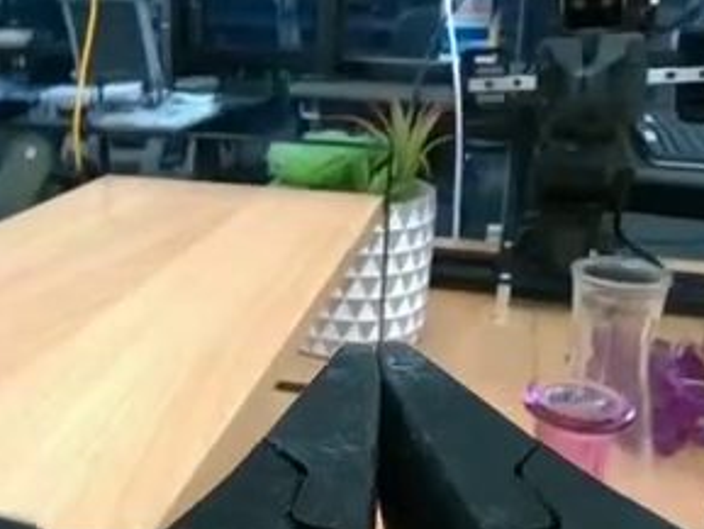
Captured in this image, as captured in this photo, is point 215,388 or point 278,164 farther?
point 278,164

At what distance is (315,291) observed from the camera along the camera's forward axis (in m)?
0.35

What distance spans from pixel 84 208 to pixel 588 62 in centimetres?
34.6

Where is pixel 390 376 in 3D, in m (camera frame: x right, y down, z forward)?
(0.004, 0.013, 0.095)

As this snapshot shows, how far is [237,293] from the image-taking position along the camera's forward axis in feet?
1.13

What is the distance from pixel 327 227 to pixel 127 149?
1.76 metres

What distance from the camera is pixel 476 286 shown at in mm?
789

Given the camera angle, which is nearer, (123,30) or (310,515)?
(310,515)

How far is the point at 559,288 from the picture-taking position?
0.76 metres

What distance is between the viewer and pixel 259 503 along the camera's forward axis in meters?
0.06

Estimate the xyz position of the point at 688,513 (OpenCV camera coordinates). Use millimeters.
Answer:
(188, 140, 465)

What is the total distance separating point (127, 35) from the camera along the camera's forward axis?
8.715ft

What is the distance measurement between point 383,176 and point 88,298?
331 mm

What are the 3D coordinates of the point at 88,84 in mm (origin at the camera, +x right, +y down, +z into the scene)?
(-856, -585, 2476)

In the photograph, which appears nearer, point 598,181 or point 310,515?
point 310,515

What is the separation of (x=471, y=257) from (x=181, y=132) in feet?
4.43

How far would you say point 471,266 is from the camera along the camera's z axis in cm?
80.6

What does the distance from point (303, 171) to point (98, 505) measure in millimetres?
429

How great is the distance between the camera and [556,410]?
0.26 meters

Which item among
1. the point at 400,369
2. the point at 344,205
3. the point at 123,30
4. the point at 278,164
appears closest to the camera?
the point at 400,369

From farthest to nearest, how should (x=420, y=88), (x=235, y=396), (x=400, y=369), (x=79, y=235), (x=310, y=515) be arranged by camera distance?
1. (x=420, y=88)
2. (x=79, y=235)
3. (x=235, y=396)
4. (x=400, y=369)
5. (x=310, y=515)

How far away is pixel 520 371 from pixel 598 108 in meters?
0.21

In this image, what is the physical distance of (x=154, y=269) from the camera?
1.200ft
